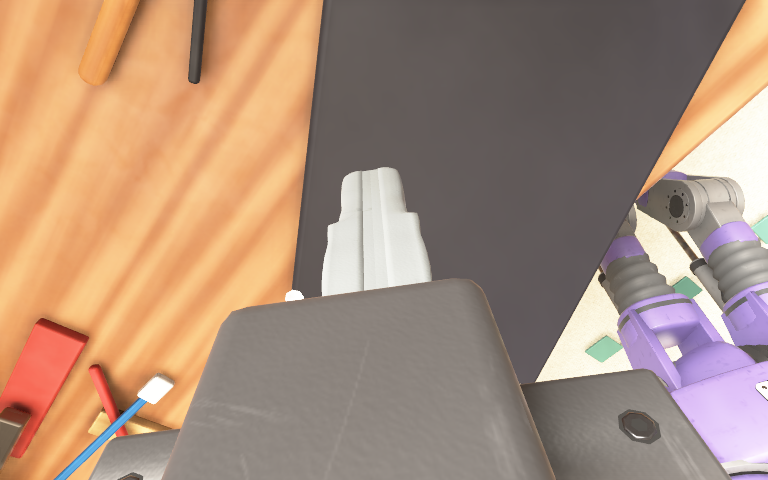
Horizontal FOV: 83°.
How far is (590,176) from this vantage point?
380 mm

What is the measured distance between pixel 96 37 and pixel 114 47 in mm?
11

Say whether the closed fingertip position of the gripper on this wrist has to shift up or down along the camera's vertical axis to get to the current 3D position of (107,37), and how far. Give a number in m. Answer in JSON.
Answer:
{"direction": "up", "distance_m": 0.122}

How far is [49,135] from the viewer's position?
1.164 ft

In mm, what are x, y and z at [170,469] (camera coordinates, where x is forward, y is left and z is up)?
(35, 17, -19)

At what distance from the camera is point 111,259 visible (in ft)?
1.377

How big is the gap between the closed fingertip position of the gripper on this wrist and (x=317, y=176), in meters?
0.211

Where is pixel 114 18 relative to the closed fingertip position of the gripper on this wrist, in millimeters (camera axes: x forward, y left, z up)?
(130, 180, 132)

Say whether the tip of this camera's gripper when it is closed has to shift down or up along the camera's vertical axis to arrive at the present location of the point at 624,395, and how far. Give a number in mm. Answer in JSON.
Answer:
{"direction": "down", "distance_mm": 41}

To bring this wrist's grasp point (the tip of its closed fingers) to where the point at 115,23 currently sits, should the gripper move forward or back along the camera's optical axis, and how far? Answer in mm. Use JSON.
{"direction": "forward", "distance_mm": 132}

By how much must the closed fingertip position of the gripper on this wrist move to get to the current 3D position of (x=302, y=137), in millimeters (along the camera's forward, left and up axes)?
(197, 64, 66)

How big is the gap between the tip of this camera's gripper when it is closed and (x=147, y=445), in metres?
0.119

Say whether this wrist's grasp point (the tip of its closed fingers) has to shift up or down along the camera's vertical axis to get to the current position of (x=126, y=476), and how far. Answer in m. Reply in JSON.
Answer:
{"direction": "down", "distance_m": 0.051}

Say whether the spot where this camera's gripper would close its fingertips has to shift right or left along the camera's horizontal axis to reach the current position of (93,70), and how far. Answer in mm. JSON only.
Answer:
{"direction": "left", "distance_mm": 205}

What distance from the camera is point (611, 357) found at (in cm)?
161.5

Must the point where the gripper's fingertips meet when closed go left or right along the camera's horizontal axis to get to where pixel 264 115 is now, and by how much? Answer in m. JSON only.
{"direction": "left", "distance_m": 0.093}

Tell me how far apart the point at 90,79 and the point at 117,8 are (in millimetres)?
57

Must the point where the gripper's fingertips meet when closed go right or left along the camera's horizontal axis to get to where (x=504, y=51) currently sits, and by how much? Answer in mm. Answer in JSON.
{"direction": "right", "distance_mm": 93}

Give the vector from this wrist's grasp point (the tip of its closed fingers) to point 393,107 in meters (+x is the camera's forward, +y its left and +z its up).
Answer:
(0.173, -0.012, 0.084)
